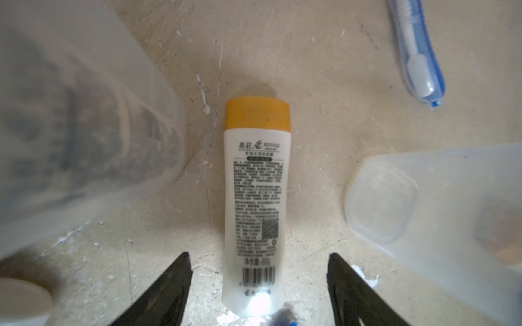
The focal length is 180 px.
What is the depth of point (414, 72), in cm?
14.6
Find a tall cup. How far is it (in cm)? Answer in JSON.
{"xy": [424, 175], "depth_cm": 15.6}
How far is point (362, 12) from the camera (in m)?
0.148
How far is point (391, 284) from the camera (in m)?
0.149
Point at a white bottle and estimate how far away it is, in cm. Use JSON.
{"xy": [257, 180], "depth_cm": 10.5}
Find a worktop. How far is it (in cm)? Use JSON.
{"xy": [325, 56], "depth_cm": 14.1}
